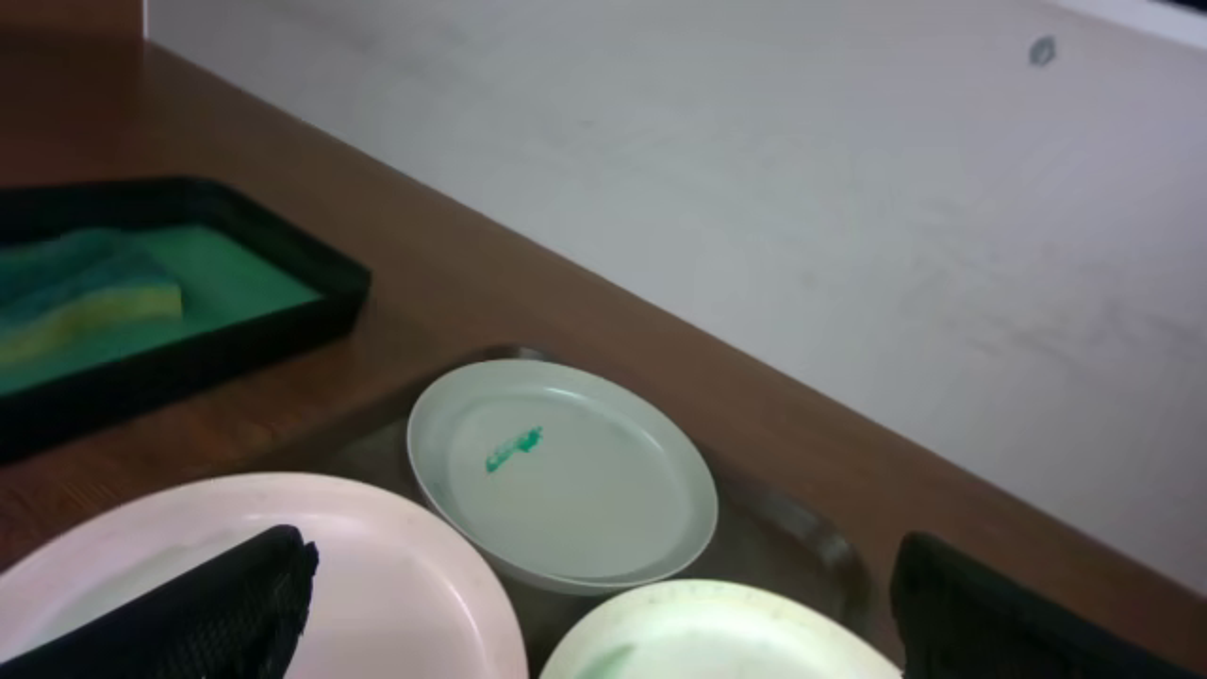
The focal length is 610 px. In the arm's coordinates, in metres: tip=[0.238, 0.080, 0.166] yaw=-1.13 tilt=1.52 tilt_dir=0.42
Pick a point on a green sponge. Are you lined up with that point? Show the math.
Green sponge: at (85, 283)
Spot straight below the gripper: below the image
Offset right in the image ~ -0.258 m
Offset up in the image ~ 0.249 m
Image right, in the arm's axes = (cos(yaw), sin(yaw)) = (cos(-1.13), sin(-1.13)) = (0.427, -0.904)
Image up, in the arm's axes = (-sin(yaw), cos(yaw)) = (0.904, 0.427)
Move = offset right * image right + offset up * image up = -0.258 * (0.427, -0.904) + 0.249 * (0.904, 0.427) = (0.115, 0.340) m
Goal = tip + move = (0.238, 0.080) + (0.115, 0.340) = (0.353, 0.420) m
Length of the move = sqrt(0.115**2 + 0.340**2) = 0.359 m
Lined up (within 0.02 m)? 0.359 >= 0.02, so no
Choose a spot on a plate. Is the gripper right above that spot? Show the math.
Plate: at (412, 615)
Spot straight below the gripper: below the image
Offset right in the image ~ -0.028 m
Offset up in the image ~ 0.108 m
Image right, in the arm's axes = (cos(yaw), sin(yaw)) = (cos(-1.13), sin(-1.13)) = (0.427, -0.904)
Image up, in the arm's axes = (-sin(yaw), cos(yaw)) = (0.904, 0.427)
Move = offset right * image right + offset up * image up = -0.028 * (0.427, -0.904) + 0.108 * (0.904, 0.427) = (0.086, 0.071) m
Goal = tip + move = (0.238, 0.080) + (0.086, 0.071) = (0.324, 0.151) m
Length of the move = sqrt(0.086**2 + 0.071**2) = 0.112 m
Lined up (within 0.02 m)? 0.112 >= 0.02, so no
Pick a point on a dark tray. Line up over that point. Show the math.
Dark tray: at (51, 412)
Spot straight below the gripper: below the image
Offset right in the image ~ -0.203 m
Offset up in the image ~ 0.152 m
Image right, in the arm's axes = (cos(yaw), sin(yaw)) = (cos(-1.13), sin(-1.13)) = (0.427, -0.904)
Image up, in the arm's axes = (-sin(yaw), cos(yaw)) = (0.904, 0.427)
Move = offset right * image right + offset up * image up = -0.203 * (0.427, -0.904) + 0.152 * (0.904, 0.427) = (0.051, 0.248) m
Goal = tip + move = (0.238, 0.080) + (0.051, 0.248) = (0.289, 0.328) m
Length of the move = sqrt(0.051**2 + 0.248**2) = 0.253 m
Already lined up (within 0.02 m)? 0.253 >= 0.02, so no
